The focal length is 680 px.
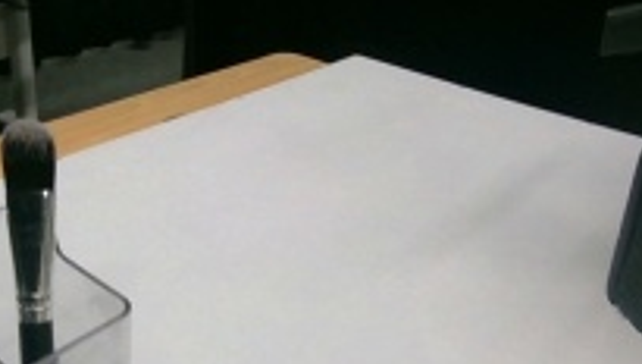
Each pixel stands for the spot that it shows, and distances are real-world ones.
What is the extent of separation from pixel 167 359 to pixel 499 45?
0.936 m

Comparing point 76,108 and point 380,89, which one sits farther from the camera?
point 76,108

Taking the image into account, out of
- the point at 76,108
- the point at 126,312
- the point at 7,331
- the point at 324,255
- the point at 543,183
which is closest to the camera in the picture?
the point at 126,312

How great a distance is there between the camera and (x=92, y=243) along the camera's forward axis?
1.290 ft

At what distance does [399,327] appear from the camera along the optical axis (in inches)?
14.35

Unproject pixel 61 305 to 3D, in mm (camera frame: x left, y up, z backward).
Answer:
(94, -45, -234)

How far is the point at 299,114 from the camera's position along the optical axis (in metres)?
0.612

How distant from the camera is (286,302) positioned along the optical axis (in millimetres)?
369

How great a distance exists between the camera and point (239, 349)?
1.088 feet

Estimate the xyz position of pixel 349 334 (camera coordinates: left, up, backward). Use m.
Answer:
(-0.013, -0.078, -0.353)

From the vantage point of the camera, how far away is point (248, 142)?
1.792 ft

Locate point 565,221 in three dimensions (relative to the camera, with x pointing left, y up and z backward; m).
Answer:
(-0.165, -0.027, -0.492)

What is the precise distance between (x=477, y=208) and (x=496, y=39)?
707mm

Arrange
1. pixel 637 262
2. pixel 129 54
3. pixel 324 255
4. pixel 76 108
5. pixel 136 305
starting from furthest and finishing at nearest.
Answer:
pixel 129 54, pixel 76 108, pixel 324 255, pixel 136 305, pixel 637 262

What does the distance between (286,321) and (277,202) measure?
0.410 feet

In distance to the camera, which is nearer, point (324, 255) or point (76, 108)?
point (324, 255)

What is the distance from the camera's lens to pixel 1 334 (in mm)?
242

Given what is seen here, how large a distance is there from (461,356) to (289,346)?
0.284 feet

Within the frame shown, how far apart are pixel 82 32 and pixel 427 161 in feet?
7.779

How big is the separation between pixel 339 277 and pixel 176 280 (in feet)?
0.308

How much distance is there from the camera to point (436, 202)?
0.494 meters

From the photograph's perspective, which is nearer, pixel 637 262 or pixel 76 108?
pixel 637 262

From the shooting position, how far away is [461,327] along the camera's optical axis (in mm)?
372
